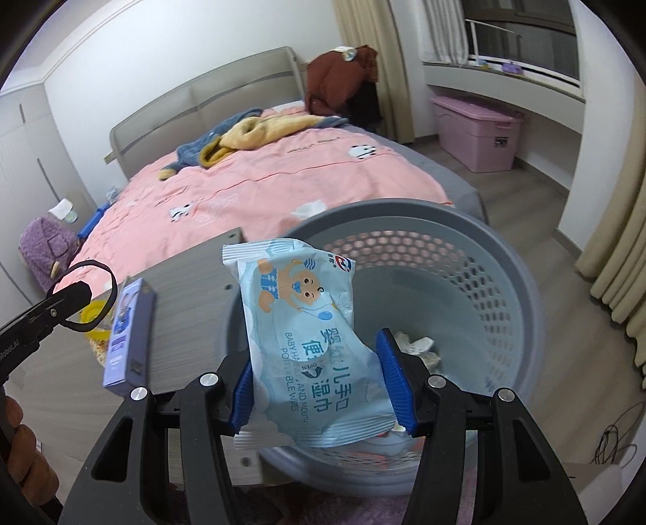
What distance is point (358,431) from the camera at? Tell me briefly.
The camera is separated from point (358,431) by 9.4 centimetres.

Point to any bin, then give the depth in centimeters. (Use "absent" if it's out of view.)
(504,291), 17.2 centimetres

